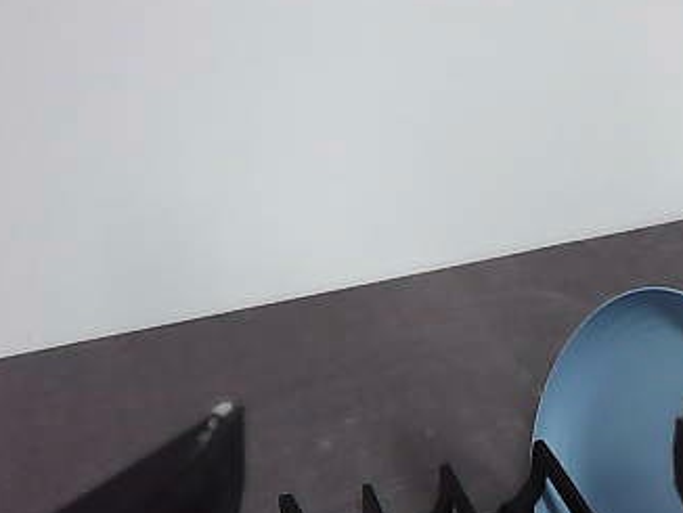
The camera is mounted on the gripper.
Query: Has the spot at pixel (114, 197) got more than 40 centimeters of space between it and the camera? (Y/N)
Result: Y
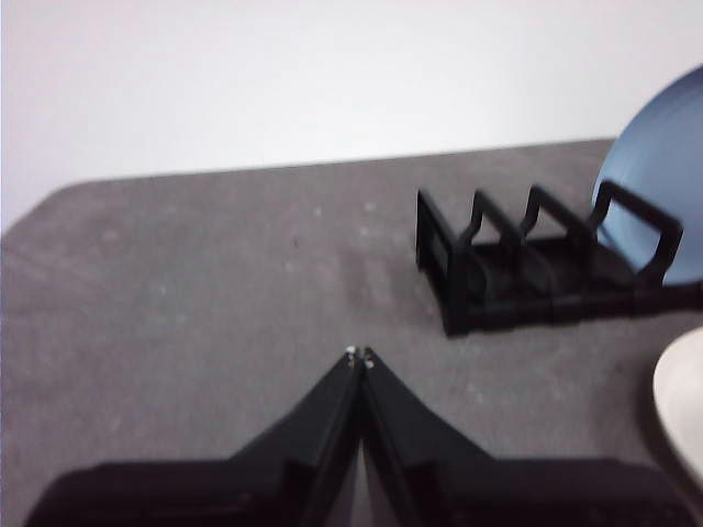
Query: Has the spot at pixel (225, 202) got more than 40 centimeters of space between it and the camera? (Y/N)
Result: Y
